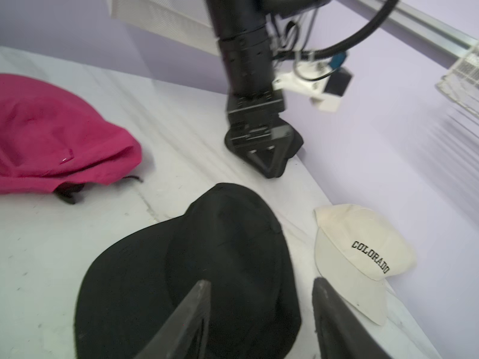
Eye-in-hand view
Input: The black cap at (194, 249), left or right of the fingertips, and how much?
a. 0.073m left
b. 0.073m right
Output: a
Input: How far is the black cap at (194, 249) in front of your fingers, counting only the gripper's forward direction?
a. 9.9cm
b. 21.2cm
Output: a
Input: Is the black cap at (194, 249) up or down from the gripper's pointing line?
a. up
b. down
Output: b
